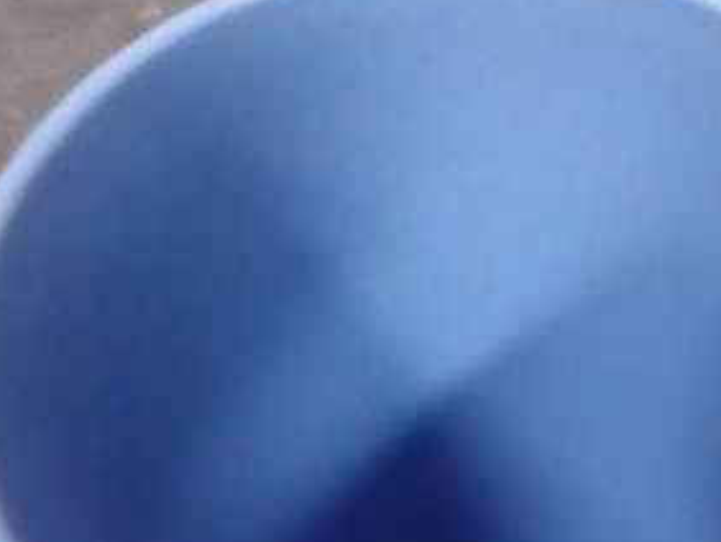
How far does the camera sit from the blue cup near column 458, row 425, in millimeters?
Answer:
148 mm
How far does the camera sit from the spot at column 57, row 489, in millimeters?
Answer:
91 mm
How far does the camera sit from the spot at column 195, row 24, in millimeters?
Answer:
100 mm
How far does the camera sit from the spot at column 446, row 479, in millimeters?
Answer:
153 mm
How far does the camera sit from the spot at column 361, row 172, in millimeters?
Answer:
119 mm
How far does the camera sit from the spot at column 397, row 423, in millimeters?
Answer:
145 mm
